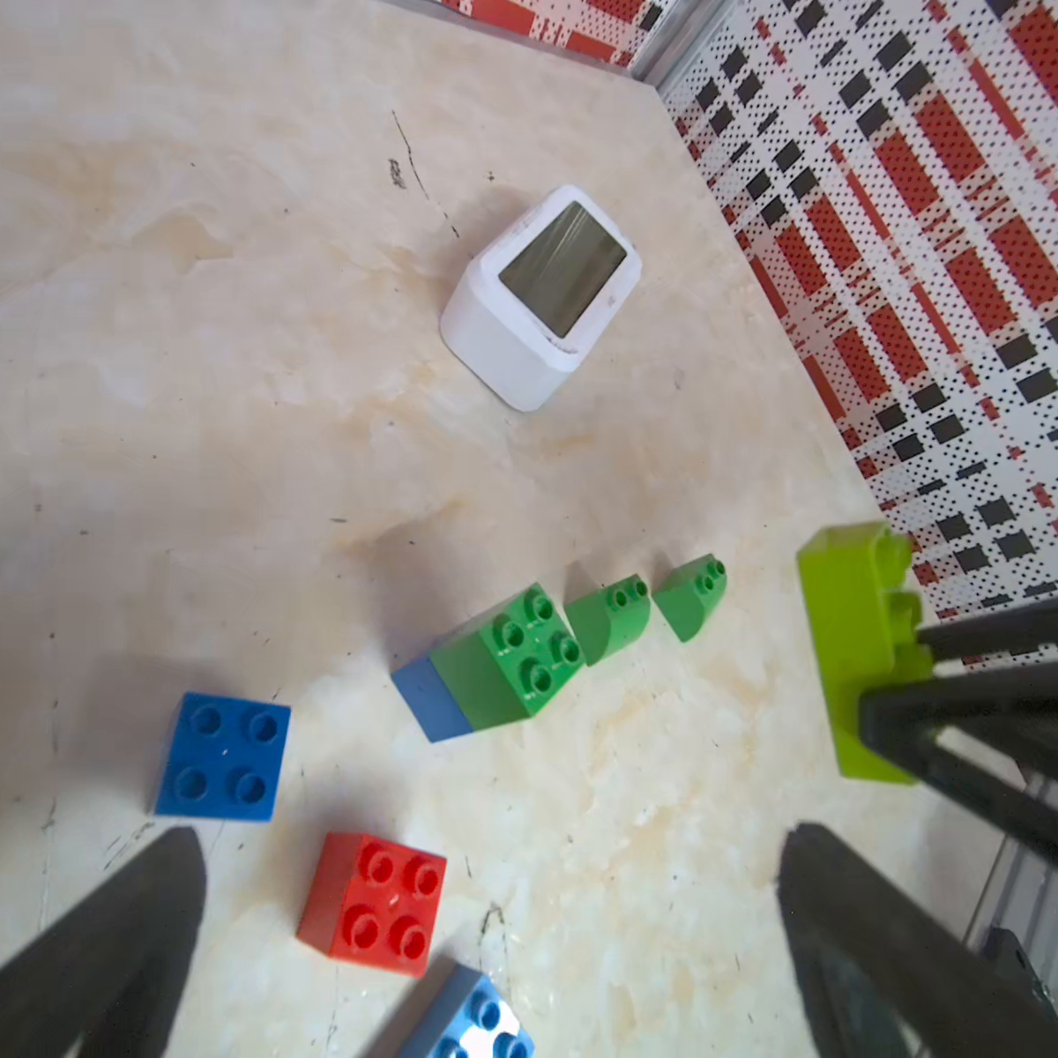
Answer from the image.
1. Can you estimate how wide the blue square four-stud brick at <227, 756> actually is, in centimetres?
Just about 3.2 cm.
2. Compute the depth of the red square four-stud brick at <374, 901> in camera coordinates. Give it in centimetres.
Roughly 18.2 cm.
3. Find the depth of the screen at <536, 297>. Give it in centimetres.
Roughly 31.4 cm.
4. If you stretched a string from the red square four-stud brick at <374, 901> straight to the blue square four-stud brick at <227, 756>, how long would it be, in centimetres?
Estimated: 6.1 cm.
